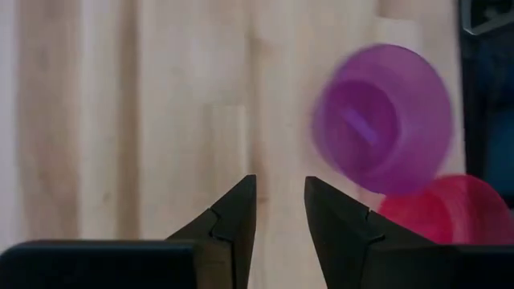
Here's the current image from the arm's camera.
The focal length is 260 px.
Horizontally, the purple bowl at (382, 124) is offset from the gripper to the right.
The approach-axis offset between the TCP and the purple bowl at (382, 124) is 15.1 cm.
